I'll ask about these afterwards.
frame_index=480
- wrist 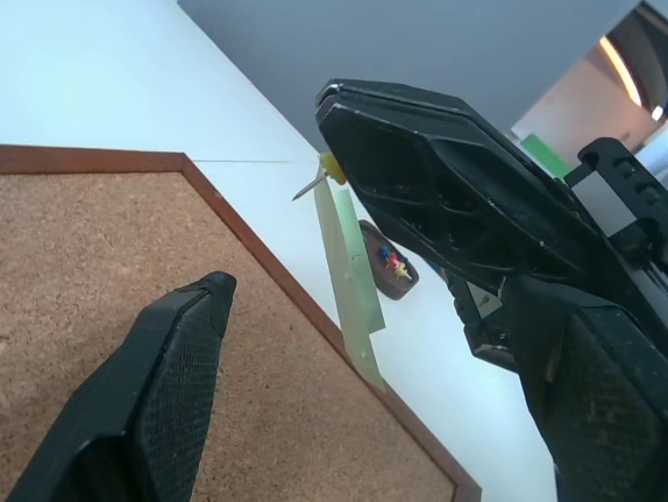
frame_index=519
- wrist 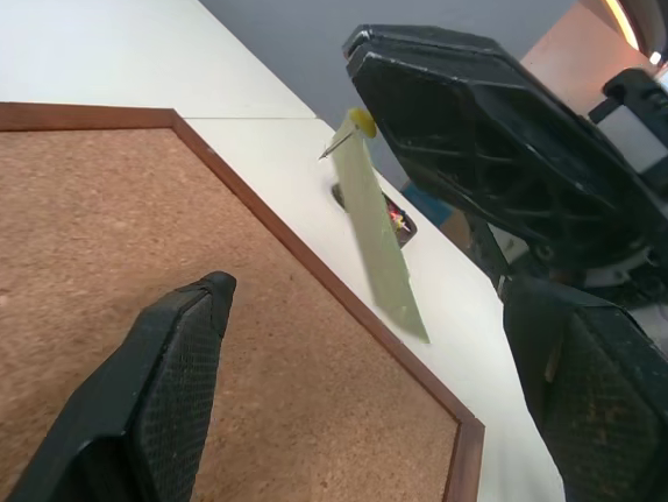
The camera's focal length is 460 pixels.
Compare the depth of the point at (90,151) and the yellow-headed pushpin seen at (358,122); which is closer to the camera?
The yellow-headed pushpin seen at (358,122).
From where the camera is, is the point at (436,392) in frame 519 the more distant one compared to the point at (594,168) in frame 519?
Yes.
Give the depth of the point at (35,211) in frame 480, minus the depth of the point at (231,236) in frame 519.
-6.4 centimetres.
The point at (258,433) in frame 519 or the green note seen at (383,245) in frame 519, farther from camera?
The point at (258,433) in frame 519.
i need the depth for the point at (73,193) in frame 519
About 20.6 centimetres.
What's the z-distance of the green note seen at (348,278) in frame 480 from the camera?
About 10.5 centimetres.
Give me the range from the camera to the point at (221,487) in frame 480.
About 16.9 centimetres.
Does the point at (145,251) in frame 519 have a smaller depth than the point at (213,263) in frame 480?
Yes.
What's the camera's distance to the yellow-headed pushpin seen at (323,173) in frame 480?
About 9.8 centimetres.
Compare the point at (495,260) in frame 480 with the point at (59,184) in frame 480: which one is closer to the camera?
The point at (495,260) in frame 480.
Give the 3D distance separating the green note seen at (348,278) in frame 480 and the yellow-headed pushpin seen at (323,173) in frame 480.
About 2.5 centimetres.
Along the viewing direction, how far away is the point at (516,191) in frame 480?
About 9.5 centimetres.
